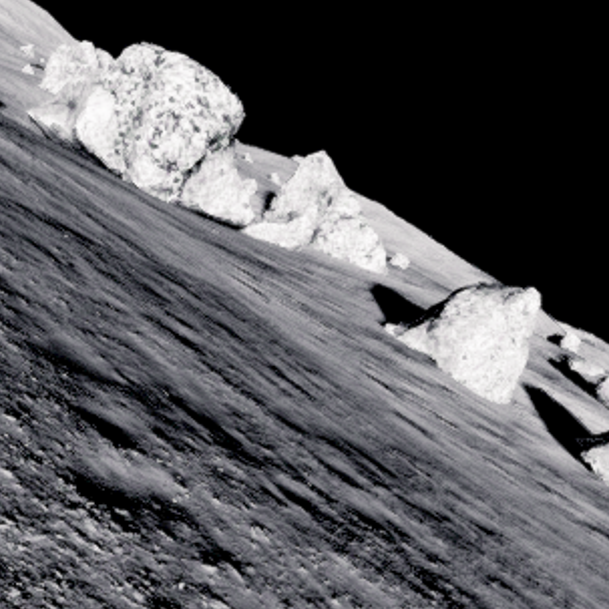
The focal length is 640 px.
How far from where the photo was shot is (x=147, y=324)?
9401mm

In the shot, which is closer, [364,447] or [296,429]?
[296,429]

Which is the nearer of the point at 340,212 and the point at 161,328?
the point at 161,328

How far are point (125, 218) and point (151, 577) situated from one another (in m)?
16.6

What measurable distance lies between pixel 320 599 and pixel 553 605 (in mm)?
5785

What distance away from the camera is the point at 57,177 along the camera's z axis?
18312 millimetres

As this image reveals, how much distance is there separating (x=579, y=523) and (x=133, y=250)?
12740mm

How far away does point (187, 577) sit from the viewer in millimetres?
4025

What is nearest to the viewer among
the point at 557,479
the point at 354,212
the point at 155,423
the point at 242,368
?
the point at 155,423

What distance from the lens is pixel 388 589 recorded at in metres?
6.06

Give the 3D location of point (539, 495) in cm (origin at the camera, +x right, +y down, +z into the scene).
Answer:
(579, 485, 1694)

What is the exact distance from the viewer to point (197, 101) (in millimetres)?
33460

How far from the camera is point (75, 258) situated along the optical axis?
10391 mm

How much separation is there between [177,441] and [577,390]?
3737 centimetres

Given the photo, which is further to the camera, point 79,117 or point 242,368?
point 79,117

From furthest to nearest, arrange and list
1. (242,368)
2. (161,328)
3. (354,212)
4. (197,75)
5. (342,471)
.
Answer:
(354,212)
(197,75)
(242,368)
(161,328)
(342,471)

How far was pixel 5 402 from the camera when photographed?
451cm

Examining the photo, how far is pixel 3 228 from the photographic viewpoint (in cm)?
925

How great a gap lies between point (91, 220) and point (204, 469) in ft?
35.2

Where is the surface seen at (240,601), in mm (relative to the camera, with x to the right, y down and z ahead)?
(-443, 1983, 4178)

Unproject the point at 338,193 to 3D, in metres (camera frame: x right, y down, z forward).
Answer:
(2.35, -8.63, 51.93)

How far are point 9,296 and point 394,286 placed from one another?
40975 mm

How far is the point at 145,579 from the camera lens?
371 centimetres
